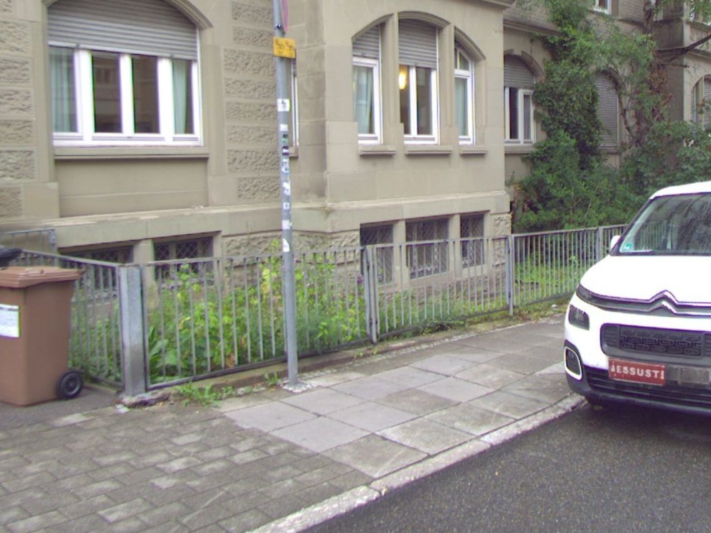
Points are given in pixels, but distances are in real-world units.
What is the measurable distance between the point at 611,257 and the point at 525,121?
10401 mm

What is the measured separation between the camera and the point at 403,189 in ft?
35.1

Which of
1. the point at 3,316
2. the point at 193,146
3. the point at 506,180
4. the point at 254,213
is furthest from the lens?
the point at 506,180

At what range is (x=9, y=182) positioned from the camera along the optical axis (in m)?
7.83

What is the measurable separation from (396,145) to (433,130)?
1.33 meters

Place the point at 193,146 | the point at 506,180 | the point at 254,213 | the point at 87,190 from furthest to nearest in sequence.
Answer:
the point at 506,180 > the point at 254,213 > the point at 193,146 > the point at 87,190

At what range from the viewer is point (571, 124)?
15.7 meters

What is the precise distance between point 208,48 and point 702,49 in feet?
47.7

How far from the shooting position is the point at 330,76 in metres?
9.54

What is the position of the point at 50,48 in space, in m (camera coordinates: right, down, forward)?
(-3.52, -2.44, 8.40)

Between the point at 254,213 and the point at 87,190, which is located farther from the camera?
the point at 254,213

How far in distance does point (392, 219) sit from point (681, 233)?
4729 millimetres

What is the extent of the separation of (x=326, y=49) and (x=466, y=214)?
3.84 metres

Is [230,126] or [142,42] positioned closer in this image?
[142,42]

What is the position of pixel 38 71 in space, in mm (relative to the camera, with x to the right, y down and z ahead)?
(-3427, -2052, 7912)

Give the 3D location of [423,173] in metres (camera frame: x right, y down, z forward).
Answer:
(1.07, -1.40, 10.99)

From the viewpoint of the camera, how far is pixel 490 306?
10.1 m

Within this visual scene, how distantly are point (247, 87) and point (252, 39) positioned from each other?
0.67 m

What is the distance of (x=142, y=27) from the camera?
895 cm

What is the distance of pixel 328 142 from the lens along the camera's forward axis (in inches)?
380

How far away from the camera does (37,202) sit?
806 cm

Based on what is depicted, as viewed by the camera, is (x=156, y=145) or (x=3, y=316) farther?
(x=156, y=145)

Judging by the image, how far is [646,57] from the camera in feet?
41.2
